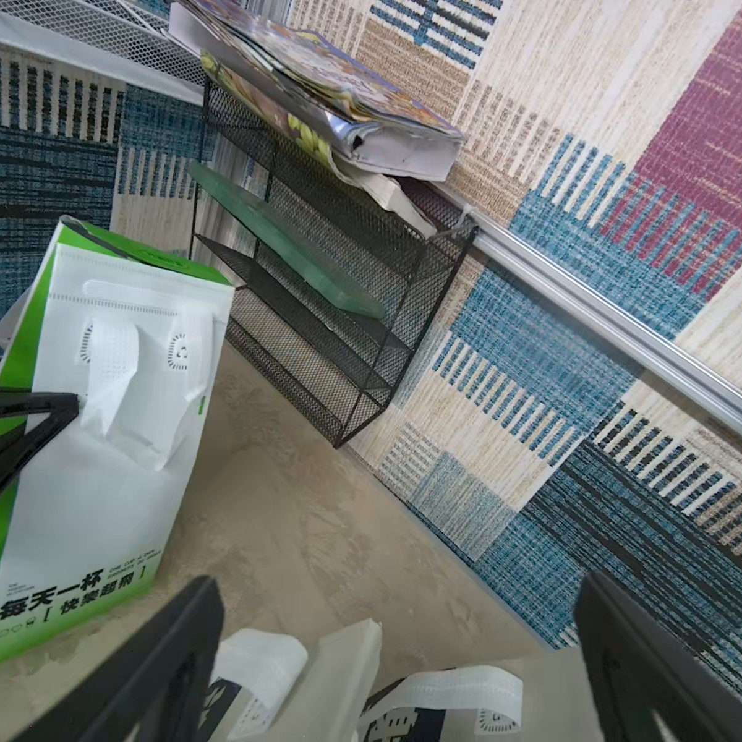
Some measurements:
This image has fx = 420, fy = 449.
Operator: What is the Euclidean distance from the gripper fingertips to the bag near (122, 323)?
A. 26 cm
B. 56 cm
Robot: A
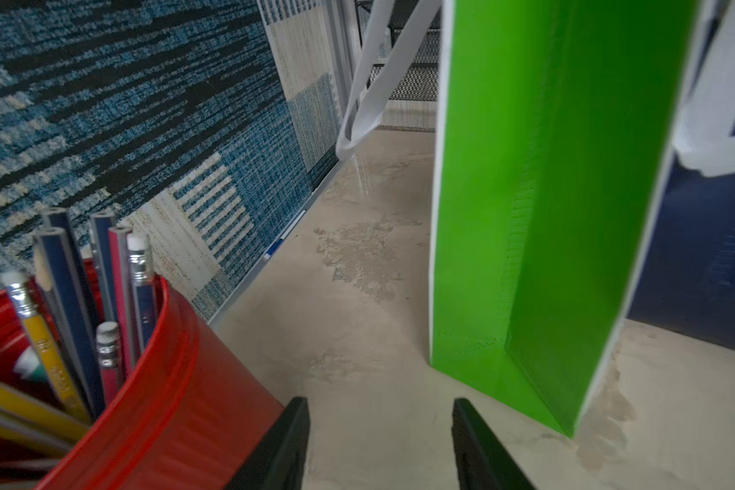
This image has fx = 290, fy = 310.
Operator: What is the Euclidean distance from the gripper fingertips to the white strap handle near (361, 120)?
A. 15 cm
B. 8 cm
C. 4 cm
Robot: A
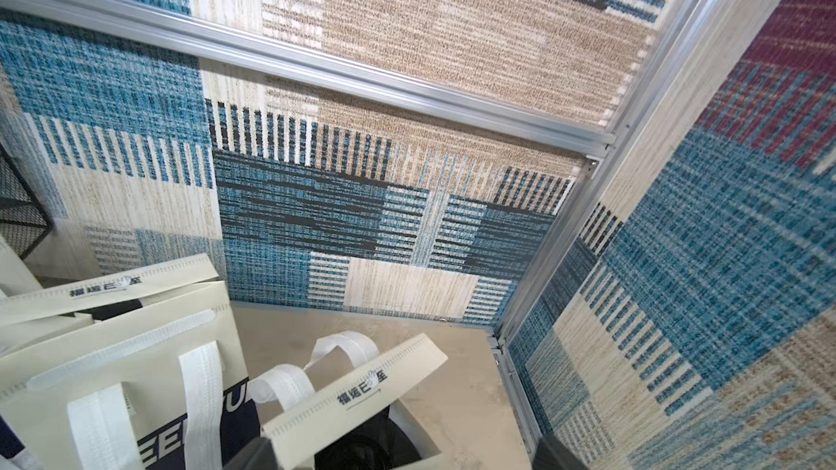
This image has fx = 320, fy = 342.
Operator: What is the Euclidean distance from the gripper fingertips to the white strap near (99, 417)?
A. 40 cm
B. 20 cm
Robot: B
